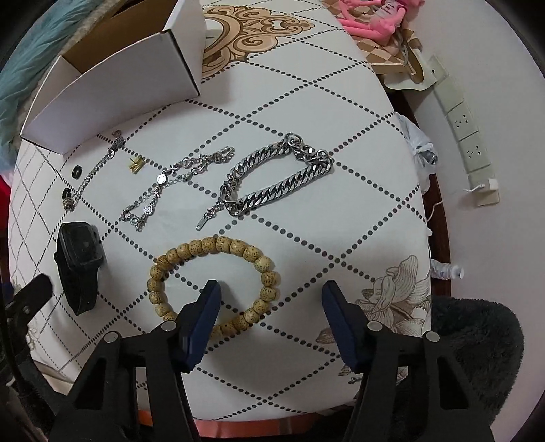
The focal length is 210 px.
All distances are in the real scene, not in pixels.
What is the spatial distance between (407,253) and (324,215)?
0.216ft

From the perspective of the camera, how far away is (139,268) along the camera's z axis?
12.3 centimetres

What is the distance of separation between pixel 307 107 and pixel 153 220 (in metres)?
0.133

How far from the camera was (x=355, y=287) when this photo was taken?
12.2cm

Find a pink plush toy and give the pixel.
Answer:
(371, 17)

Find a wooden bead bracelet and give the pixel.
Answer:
(209, 244)

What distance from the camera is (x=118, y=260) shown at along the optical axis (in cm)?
12.4

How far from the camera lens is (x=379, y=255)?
123 mm

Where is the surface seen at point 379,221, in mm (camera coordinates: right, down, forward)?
(70, -6, 124)

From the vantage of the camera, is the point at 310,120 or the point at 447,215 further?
the point at 447,215

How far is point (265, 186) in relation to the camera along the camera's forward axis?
12.7 cm

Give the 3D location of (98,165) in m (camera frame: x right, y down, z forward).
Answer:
(-0.148, -0.056, 0.129)

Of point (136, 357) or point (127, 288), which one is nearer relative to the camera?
point (136, 357)

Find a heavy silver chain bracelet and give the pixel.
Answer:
(276, 177)

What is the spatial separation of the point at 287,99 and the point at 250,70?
45 millimetres

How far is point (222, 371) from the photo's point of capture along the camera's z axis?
0.388ft

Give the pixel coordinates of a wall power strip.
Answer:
(467, 133)

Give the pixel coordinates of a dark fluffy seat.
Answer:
[477, 340]

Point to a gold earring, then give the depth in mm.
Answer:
[136, 165], 128 mm

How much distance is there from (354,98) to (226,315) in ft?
0.594

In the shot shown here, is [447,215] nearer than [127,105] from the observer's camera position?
No

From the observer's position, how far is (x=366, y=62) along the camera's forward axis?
0.442ft

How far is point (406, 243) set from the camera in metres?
0.123
